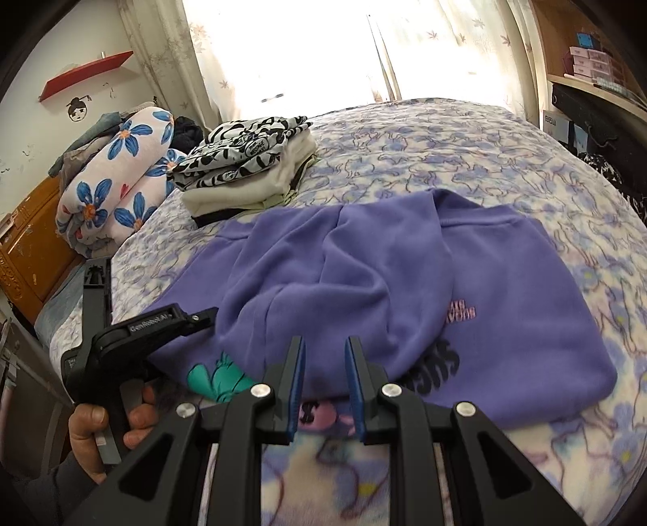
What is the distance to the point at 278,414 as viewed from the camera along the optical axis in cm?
7.2

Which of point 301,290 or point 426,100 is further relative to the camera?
point 426,100

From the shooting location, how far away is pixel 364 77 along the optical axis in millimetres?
989

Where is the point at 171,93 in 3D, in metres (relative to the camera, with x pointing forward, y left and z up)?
(1.031, 0.987, 1.197)

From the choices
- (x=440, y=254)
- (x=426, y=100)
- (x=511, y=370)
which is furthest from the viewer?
(x=426, y=100)

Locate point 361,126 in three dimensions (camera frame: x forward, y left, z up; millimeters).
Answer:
(703, -124, 503)

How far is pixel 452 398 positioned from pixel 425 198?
203 millimetres

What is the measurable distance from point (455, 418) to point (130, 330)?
19.1 centimetres

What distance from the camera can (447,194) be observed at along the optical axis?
0.284 metres

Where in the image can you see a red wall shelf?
(87, 75)

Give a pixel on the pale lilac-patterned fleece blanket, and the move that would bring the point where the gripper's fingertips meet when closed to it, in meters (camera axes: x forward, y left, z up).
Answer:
(425, 138), offset (0.415, -0.267, 0.409)

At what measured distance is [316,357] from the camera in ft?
0.516

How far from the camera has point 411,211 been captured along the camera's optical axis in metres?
0.245

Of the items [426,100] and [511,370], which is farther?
[426,100]

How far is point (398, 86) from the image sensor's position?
97.5cm

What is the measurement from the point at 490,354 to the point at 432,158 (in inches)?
17.82

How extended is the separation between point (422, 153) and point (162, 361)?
0.605 metres

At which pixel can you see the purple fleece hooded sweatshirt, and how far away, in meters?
[506, 291], 0.183 meters

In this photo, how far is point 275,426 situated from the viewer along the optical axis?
67mm

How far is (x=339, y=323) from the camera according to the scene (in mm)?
165
